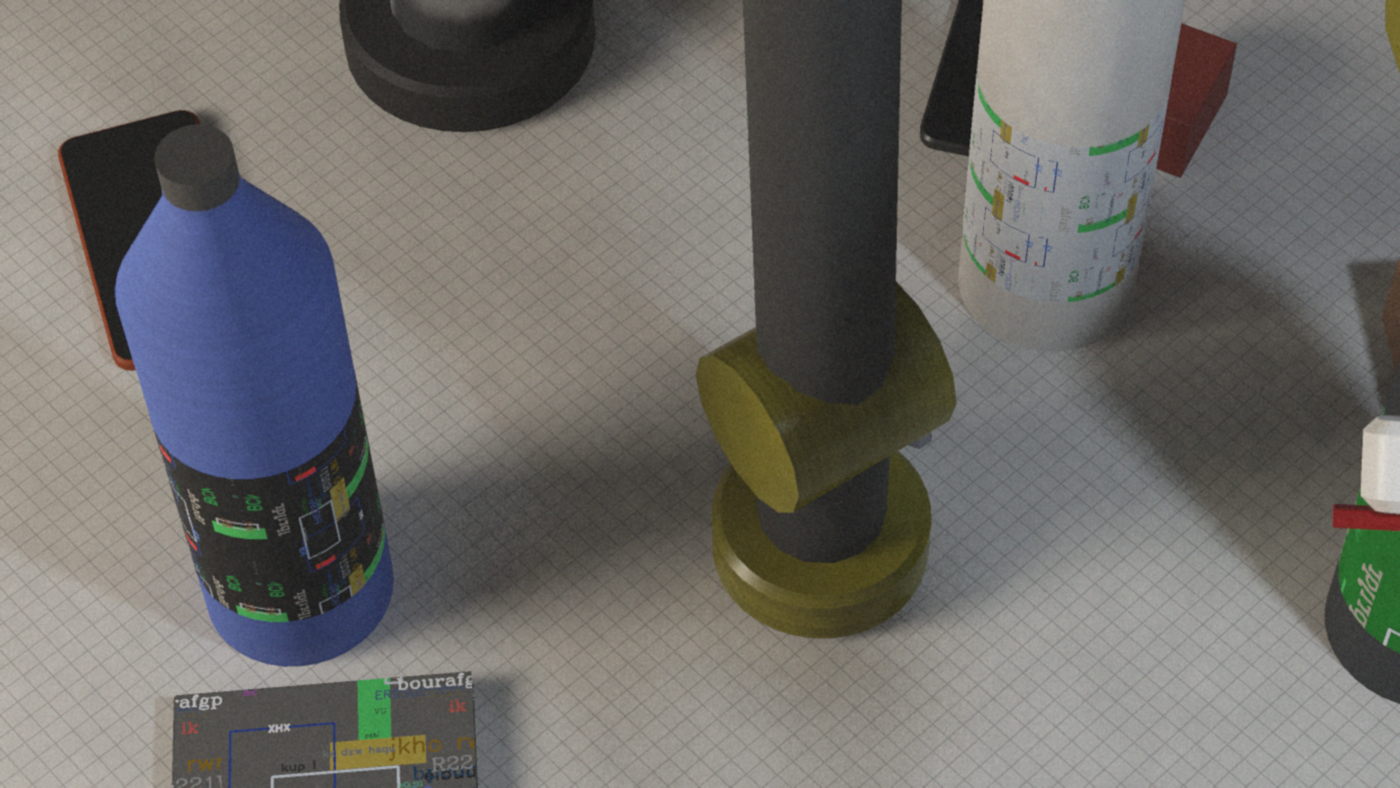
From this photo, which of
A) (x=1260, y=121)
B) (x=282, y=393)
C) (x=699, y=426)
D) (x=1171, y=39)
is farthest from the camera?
(x=1260, y=121)

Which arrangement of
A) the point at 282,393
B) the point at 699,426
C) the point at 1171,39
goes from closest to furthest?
the point at 282,393 < the point at 1171,39 < the point at 699,426

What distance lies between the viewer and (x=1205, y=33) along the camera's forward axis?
148.6 cm

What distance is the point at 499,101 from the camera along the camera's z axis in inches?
58.64

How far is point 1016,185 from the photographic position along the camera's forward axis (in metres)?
1.33

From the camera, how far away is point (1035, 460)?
1.38 meters

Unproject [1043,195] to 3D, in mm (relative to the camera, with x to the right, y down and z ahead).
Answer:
(158, -91, 1326)

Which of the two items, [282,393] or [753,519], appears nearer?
[282,393]

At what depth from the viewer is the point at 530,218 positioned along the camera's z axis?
1.48 m

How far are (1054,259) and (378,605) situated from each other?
1.165ft

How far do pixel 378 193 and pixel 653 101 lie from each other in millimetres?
153

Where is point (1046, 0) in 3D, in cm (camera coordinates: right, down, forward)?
(14.8, -16.8, 123.3)

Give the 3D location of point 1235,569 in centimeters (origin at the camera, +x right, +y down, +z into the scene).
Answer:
(25.0, 8.2, 134.7)

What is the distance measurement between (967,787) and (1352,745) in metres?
0.17

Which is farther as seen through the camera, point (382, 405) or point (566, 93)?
point (566, 93)

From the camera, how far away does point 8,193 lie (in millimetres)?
1491

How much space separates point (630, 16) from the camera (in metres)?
1.55

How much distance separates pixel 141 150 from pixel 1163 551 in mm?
562

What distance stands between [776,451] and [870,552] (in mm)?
119

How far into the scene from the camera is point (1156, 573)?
1346 millimetres

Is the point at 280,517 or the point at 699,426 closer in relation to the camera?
the point at 280,517

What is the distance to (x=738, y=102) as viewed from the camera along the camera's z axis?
4.983 feet

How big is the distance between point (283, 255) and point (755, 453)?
23.0cm
